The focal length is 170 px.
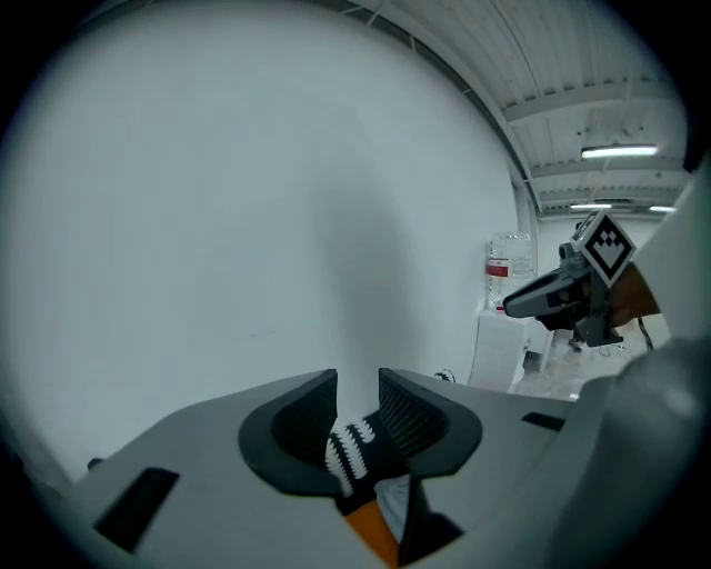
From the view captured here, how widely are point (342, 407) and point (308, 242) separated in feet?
1.619

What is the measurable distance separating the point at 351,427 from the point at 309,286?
47.4cm

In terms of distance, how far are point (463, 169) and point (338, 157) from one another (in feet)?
2.578

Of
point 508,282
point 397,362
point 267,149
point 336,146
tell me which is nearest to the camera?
point 267,149

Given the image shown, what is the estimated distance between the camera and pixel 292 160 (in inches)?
13.39

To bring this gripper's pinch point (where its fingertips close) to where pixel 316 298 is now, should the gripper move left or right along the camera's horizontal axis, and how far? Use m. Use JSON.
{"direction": "left", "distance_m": 0.105}

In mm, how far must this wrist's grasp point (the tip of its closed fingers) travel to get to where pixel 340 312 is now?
329

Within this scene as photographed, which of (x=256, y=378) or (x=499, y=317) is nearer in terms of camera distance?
(x=256, y=378)

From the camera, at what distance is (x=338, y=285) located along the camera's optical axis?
1.399 feet

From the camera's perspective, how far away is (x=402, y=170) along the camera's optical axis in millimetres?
506

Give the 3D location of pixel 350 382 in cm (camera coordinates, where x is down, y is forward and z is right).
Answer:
(29.1, 46.5, -1.6)

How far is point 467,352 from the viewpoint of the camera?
83.2cm

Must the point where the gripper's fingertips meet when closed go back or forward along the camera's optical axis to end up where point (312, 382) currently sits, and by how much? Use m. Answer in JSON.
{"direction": "back", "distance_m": 0.031}

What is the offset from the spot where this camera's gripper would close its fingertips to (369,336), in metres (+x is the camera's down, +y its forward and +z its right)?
(0.095, 0.376, 0.032)

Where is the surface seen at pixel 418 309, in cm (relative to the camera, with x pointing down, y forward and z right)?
(8.3, 58.1, 22.5)

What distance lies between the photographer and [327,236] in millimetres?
402

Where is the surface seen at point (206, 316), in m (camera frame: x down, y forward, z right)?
(0.063, 0.283, -0.318)

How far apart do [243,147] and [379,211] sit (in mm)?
397

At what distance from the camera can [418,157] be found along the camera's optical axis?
54.2cm

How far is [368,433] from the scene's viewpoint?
440 mm

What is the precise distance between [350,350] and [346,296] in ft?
0.520

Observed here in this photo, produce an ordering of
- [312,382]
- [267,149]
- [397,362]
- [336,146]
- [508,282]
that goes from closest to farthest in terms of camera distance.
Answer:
[312,382] → [267,149] → [336,146] → [397,362] → [508,282]

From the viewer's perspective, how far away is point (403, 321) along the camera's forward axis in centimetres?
55.1

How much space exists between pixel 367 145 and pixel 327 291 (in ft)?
1.543

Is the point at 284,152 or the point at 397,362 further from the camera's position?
the point at 397,362

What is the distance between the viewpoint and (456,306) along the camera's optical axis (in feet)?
2.358
